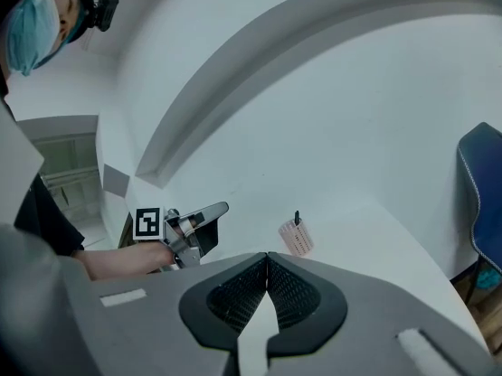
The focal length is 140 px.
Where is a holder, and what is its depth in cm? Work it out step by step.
Pixel: (295, 239)
Edges: (286, 243), (308, 232)
Size in the image = √((308 − 286)² + (243 − 232)²) = 25 px
Real size ≈ 7.6 cm
Distance = focal length × real size ÷ size in the image = 140 × 7.6 ÷ 25 = 42.6 cm
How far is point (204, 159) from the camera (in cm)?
63.7
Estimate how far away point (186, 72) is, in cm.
37.4
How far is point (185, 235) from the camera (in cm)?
23.5
